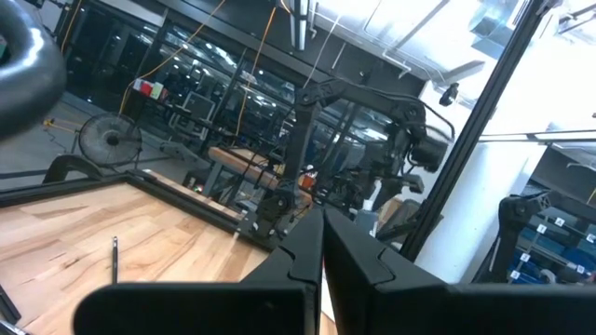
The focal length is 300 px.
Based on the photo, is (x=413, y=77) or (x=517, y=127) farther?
(x=413, y=77)

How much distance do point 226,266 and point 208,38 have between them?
4.35m

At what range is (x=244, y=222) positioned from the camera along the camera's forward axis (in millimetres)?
787

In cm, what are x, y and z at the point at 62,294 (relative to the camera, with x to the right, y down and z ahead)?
(-27.5, 14.4, 34.6)

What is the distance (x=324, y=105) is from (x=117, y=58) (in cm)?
440.5

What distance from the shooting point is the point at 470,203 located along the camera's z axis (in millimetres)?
3620

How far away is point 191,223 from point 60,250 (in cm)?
30.4

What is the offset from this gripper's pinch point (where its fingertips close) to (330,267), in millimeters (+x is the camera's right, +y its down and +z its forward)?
(-1, 10, -18)

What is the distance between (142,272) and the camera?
45.3cm

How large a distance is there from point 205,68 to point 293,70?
4.099 feet

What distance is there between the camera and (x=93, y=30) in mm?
4050

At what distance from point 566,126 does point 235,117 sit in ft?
12.74

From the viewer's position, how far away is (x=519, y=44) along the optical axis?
717 millimetres

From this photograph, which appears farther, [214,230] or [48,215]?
[214,230]

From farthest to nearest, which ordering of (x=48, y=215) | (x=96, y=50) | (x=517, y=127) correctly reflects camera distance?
1. (x=96, y=50)
2. (x=517, y=127)
3. (x=48, y=215)

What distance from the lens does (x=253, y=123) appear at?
169.49 inches

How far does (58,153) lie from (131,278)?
128.79 inches

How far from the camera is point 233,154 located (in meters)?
2.19

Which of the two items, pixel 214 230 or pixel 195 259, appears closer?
pixel 195 259

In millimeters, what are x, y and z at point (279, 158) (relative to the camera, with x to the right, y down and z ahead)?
(-136, -81, 2052)

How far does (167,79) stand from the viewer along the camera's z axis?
4175mm

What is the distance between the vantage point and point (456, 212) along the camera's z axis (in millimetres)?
3650

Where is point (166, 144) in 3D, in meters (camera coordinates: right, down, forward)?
(-1.835, -0.356, 4.131)

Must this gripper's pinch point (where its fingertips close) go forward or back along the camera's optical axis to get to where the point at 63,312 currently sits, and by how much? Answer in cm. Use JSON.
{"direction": "forward", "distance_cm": 21.5}

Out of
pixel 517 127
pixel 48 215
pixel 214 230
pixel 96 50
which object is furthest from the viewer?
pixel 96 50

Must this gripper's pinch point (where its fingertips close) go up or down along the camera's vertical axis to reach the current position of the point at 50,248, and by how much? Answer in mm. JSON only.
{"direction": "down", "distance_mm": 88}

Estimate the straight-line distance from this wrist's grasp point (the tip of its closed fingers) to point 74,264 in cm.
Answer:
43.8
